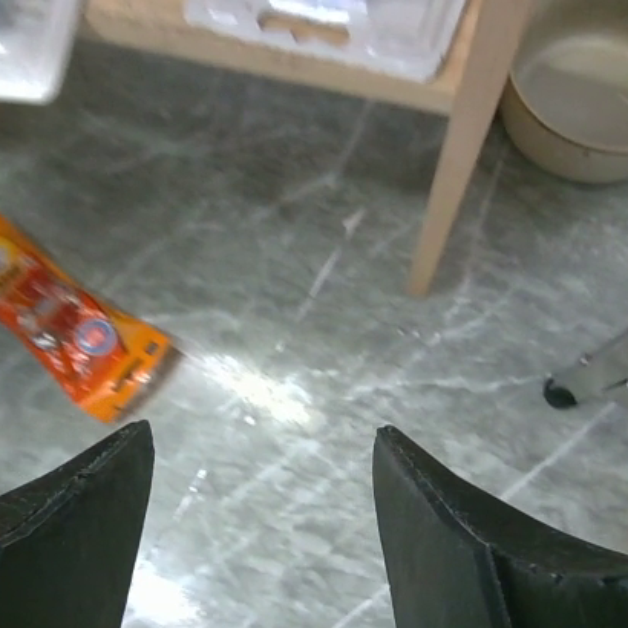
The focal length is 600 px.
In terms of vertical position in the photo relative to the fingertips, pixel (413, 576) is further down.
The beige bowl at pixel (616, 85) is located 443 mm from the end effector's fingertips.
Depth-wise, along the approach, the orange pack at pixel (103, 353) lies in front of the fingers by 190 mm.
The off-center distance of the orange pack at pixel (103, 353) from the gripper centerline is 118 mm left.
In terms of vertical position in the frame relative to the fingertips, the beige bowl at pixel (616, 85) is further up.
